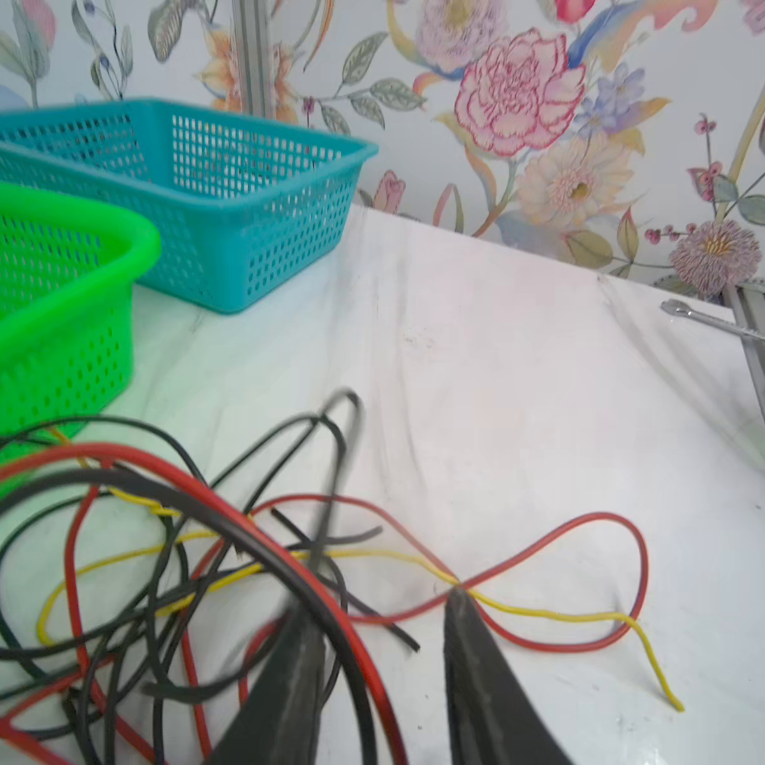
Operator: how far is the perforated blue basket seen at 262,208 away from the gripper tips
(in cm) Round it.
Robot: Close to 30 cm.
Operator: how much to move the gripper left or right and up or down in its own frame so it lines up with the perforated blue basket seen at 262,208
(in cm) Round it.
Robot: It's 9 cm to the left and 4 cm up.
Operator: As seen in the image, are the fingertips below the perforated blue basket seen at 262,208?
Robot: Yes.
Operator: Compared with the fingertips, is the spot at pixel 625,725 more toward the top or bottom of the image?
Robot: The spot at pixel 625,725 is nearer the bottom of the image than the fingertips.
